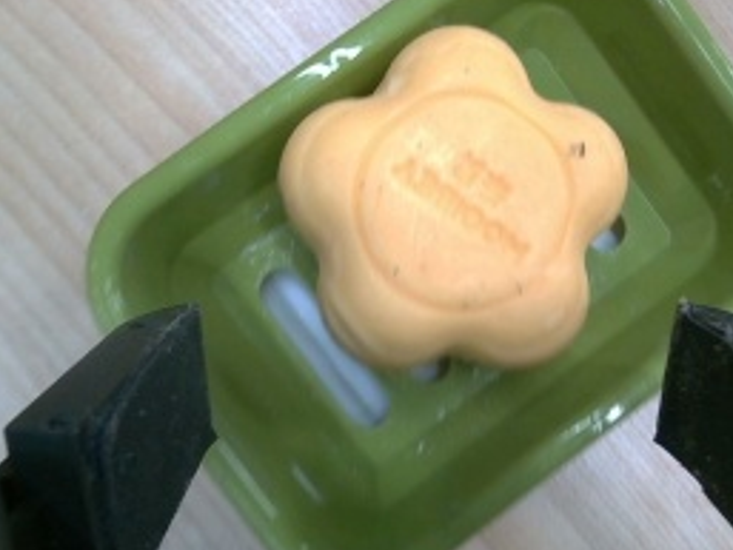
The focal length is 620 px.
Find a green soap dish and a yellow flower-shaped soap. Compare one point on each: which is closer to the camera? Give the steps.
Green soap dish: pixel (363, 500), depth ≈ 13.2 cm
Yellow flower-shaped soap: pixel (454, 178), depth ≈ 10.7 cm
Comparison: 10.7 < 13.2
Closer to the camera: yellow flower-shaped soap
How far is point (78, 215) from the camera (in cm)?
14.4
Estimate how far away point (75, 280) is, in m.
0.143
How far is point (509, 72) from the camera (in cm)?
11.1
